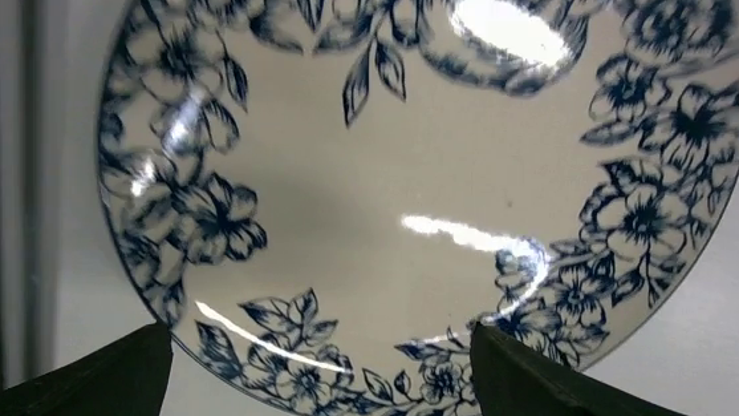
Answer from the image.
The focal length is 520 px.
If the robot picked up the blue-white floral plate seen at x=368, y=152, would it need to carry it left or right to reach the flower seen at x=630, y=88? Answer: right
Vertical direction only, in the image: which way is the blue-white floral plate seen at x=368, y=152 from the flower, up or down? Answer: down
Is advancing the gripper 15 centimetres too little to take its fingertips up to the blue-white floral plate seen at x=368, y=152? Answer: No
